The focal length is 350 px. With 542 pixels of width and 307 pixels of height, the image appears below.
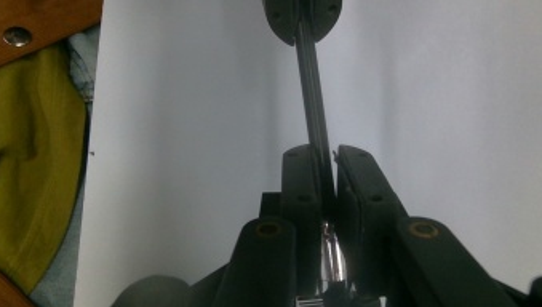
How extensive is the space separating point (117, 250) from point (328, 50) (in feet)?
0.46

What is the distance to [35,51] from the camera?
0.764ft

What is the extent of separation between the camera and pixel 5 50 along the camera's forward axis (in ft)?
0.73

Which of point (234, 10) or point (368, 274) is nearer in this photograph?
point (368, 274)

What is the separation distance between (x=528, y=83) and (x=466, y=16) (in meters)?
0.04

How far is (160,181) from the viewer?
0.565 ft

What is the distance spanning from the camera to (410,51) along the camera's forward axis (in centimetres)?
16.3

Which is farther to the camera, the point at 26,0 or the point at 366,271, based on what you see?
the point at 26,0

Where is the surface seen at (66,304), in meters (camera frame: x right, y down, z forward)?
(-0.138, 0.102, 0.243)

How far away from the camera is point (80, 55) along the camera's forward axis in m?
0.25

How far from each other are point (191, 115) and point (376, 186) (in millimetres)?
114

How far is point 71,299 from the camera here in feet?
0.80

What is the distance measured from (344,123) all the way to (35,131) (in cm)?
20.1

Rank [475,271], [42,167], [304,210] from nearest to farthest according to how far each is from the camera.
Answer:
[475,271] < [304,210] < [42,167]

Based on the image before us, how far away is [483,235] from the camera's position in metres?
0.16

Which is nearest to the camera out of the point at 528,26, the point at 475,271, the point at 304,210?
the point at 475,271

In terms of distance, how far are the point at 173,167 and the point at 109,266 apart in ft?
0.19

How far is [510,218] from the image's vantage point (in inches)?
6.21

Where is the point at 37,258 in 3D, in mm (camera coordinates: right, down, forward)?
(-149, 67, 232)

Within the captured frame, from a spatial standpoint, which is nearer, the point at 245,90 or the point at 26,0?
the point at 245,90

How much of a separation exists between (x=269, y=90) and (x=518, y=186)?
128 mm

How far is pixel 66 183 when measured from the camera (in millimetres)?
237

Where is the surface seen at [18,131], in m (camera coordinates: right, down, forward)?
(-0.156, -0.013, 0.225)
